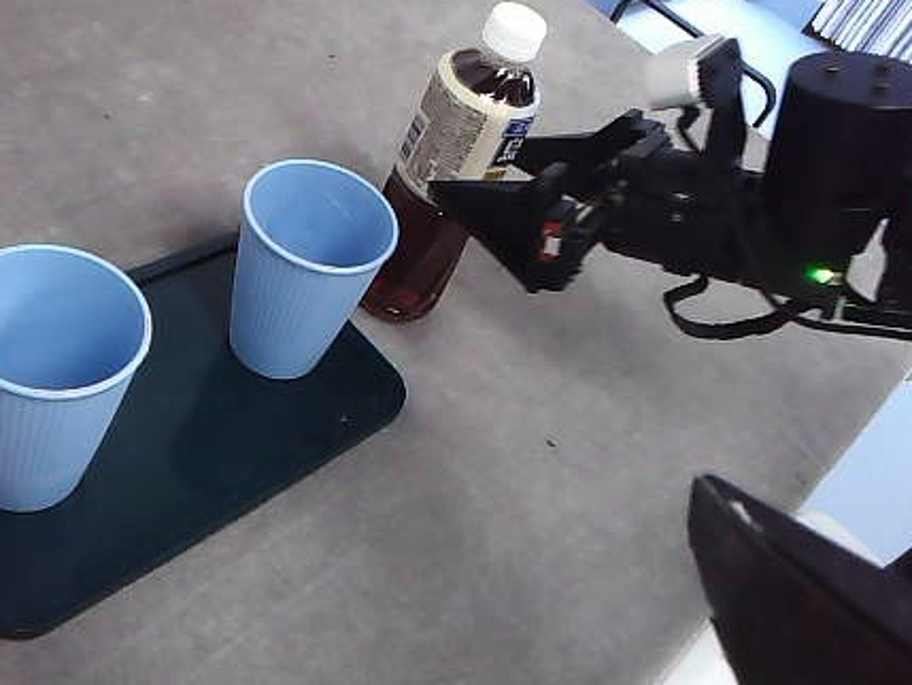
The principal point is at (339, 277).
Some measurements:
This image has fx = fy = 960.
What are the camera-frame x, y, z coordinates of the cup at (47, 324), in inches? The axes are x right, y down, z forward.
=> (-5.3, 0.9, 17.6)
Report the 3D vector pointing from the gripper's fingertips to the bottle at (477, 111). Axes: x right, y down, z forward. Units: inches.
=> (2.9, -4.7, 15.5)
